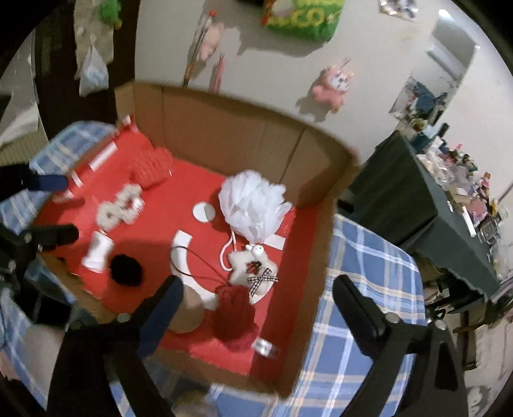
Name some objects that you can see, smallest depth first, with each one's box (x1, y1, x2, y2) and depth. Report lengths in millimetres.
1. black pom-pom: [110, 254, 142, 286]; 178 mm
2. red crochet heart: [213, 286, 258, 352]; 178 mm
3. white thread spool: [81, 231, 114, 273]; 187 mm
4. white plastic bag: [219, 170, 292, 244]; 225 mm
5. red crochet heart: [130, 147, 172, 189]; 236 mm
6. cardboard box: [45, 83, 358, 397]; 258 mm
7. pink plush toy: [312, 65, 353, 113]; 719 mm

